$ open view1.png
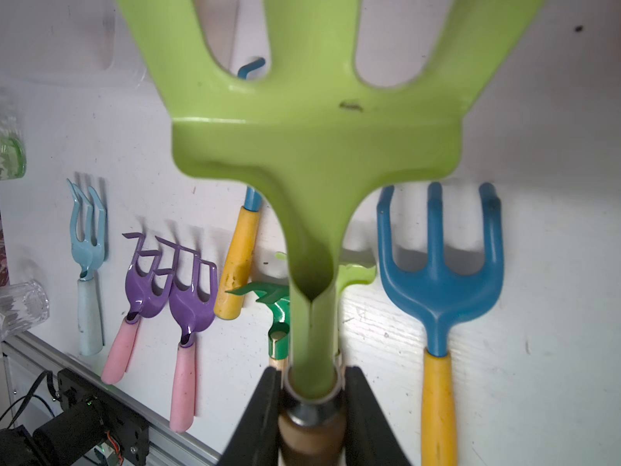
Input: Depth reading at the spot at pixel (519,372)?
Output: approximately 7.1 inches
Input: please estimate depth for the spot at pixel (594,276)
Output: approximately 6.2 inches
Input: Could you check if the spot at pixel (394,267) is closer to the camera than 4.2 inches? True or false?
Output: false
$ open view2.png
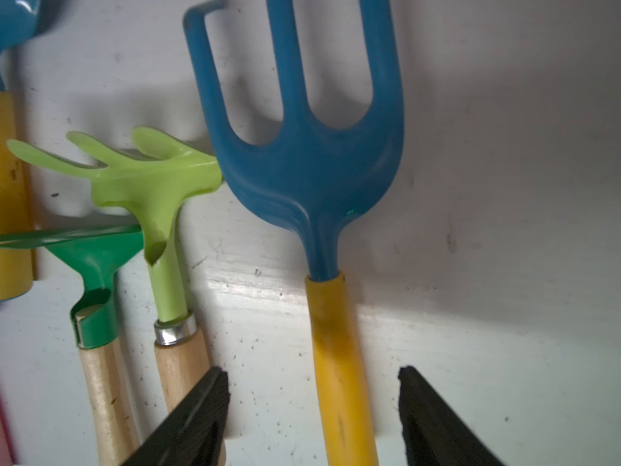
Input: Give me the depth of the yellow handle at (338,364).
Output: approximately 4.5 inches
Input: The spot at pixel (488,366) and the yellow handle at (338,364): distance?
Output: approximately 3.0 inches
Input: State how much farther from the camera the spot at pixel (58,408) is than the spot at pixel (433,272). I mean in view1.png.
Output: approximately 10.6 inches
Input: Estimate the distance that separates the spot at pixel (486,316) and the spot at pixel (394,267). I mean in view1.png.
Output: approximately 2.8 inches
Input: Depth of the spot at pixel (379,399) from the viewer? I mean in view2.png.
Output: approximately 5.5 inches
